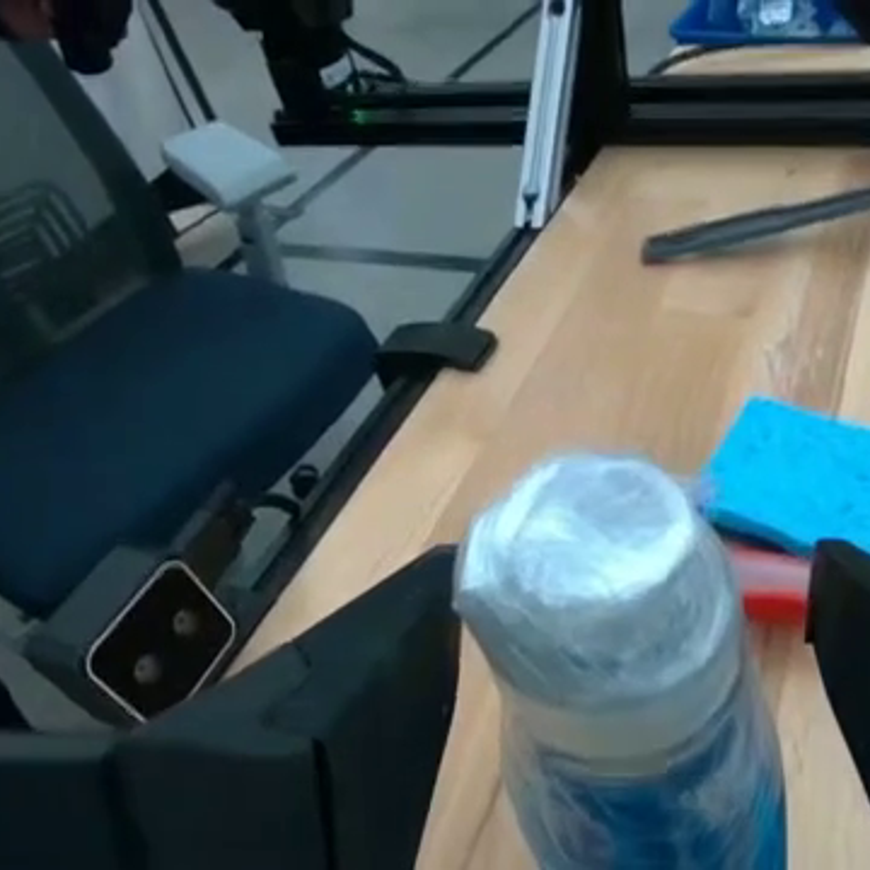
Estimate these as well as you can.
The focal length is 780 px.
For a robot that picked up the blue sponge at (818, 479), which way would it carry it to reach the bottle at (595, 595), left or right in the frame?
Left

The bottle doesn't move, so does the blue sponge have to travel farther from the camera or closer to the camera to get to it?
Closer

